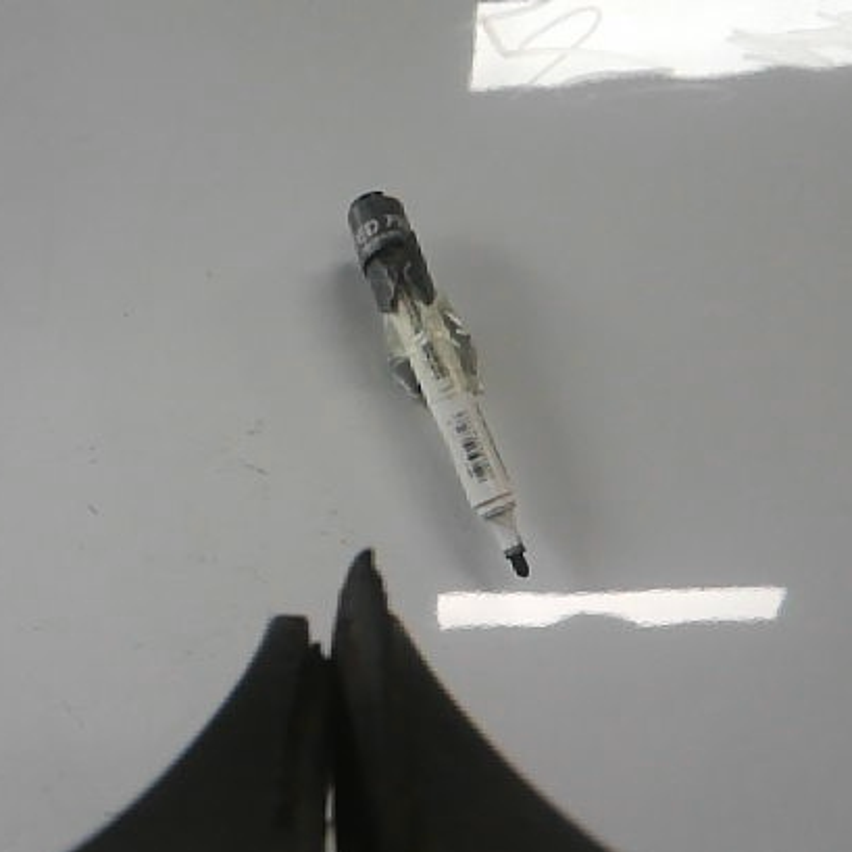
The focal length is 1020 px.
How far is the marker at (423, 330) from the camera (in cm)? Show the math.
Actual size ≈ 11.0 cm
Edges: (384, 194), (477, 512)
Size in pixels = √((477 - 384)² + (512 - 194)²) = 331 px
Distance from the camera = focal length × actual size / size in pixels = 1020 × 11.0 / 331 = 33.9 cm
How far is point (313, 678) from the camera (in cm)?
11.5
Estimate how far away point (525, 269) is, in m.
0.366
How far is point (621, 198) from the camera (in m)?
0.371
